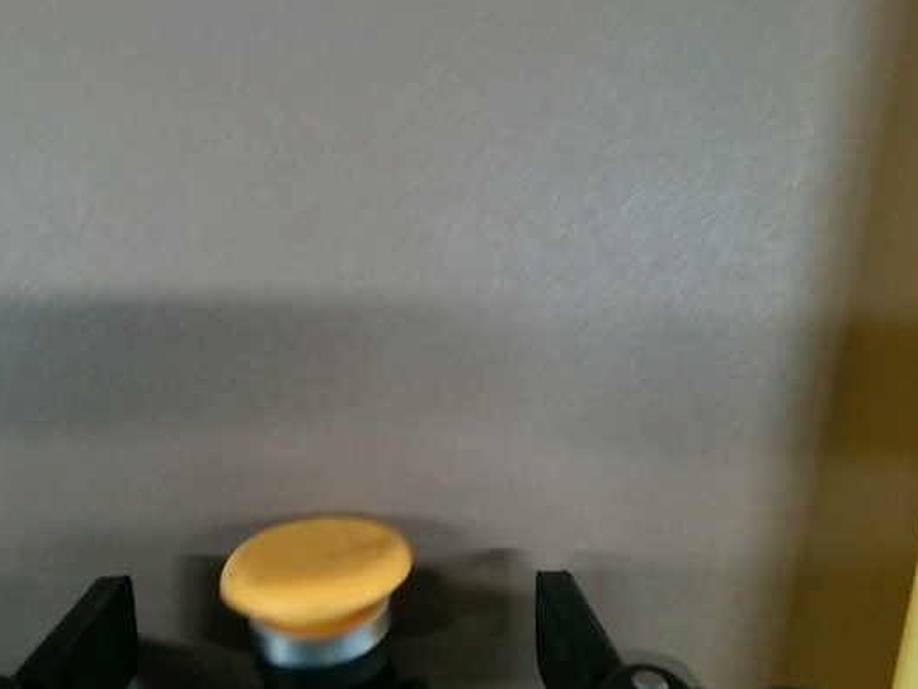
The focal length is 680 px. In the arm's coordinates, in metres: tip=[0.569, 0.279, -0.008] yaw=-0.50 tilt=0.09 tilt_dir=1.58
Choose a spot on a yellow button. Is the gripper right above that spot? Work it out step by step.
Yellow button: at (314, 592)
Going straight down, the gripper lands at: (336, 587)
Error right in the image ≈ -0.001 m
Error up in the image ≈ 0.013 m
Image right, in the arm's axes = (cos(yaw), sin(yaw)) = (cos(-0.50), sin(-0.50)) = (0.878, -0.479)
Image up, in the arm's axes = (-sin(yaw), cos(yaw)) = (0.479, 0.878)
Move = error right × image right + error up × image up = -0.001 × (0.878, -0.479) + 0.013 × (0.479, 0.878) = (0.005, 0.012) m
New position = tip + move = (0.569, 0.279) + (0.005, 0.012) = (0.574, 0.291) m
Length of the move = √(0.005² + 0.012²) = 0.013 m
Lined up (within 0.02 m)? 0.013 < 0.02, so yes
